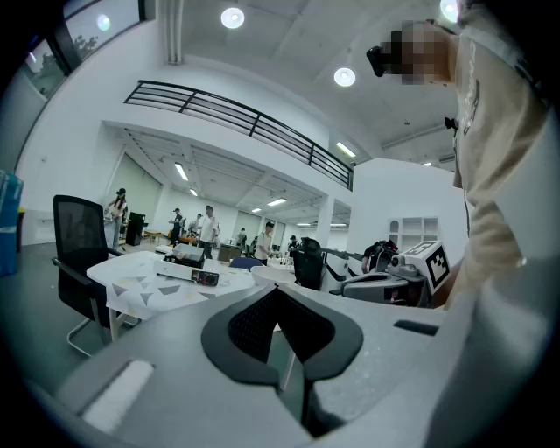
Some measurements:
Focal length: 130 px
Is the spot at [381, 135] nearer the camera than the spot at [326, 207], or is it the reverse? The spot at [326, 207]
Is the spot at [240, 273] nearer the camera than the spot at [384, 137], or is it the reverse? The spot at [240, 273]
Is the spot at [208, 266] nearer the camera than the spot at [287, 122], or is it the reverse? The spot at [208, 266]
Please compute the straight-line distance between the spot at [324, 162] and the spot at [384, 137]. Roughly 3.73 m
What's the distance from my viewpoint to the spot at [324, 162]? Roughly 3.20 m
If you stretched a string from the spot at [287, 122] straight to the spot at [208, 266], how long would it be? Roughly 3.68 m
